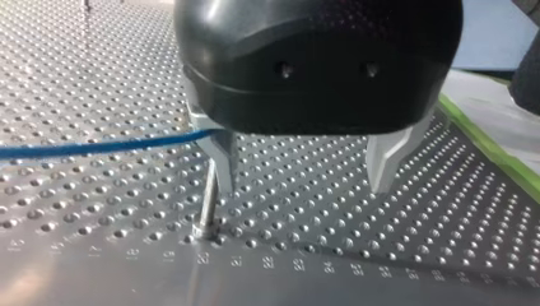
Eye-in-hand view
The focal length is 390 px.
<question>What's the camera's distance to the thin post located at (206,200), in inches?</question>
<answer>About 9.3 inches from the camera.</answer>
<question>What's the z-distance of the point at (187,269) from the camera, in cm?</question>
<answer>22.2 centimetres, roughly.</answer>
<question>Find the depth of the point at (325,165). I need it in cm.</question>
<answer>It's roughly 36.1 centimetres from the lens.</answer>
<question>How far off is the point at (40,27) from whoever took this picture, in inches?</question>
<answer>Roughly 19.3 inches from the viewpoint.</answer>
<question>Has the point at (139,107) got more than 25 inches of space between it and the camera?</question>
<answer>No</answer>
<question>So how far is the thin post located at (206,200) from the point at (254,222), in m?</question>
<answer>Straight line: 0.046 metres.</answer>
